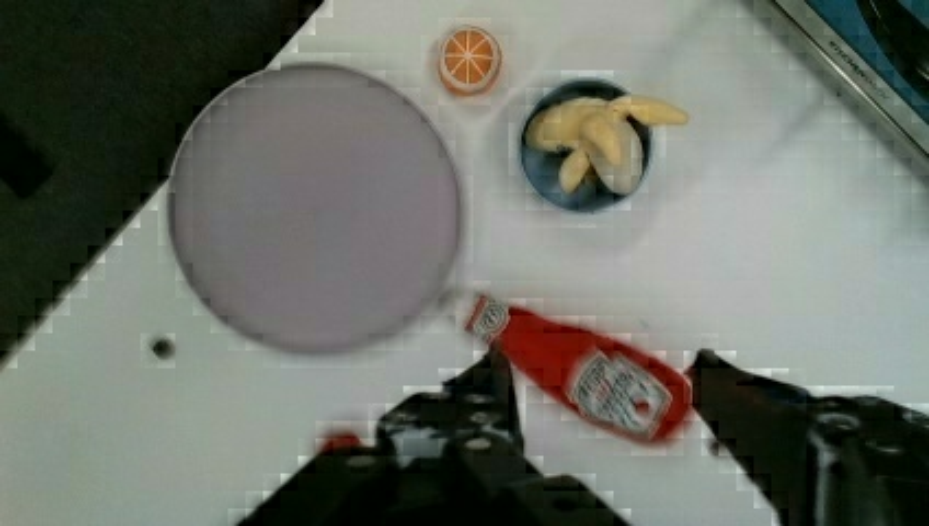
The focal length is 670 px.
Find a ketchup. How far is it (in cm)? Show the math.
Location: (627, 393)
Opposite edges: (456, 306), (683, 420)
Size in the image = sqrt((683 - 456)**2 + (420 - 306)**2) = 254 px
Physical size ~ 20.5 cm
Distance = focal length * physical size / size in the image = 670 * 20.5 / 254 = 54.1 cm
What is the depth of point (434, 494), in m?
0.105
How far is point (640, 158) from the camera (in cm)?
56.1
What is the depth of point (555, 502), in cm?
8.5
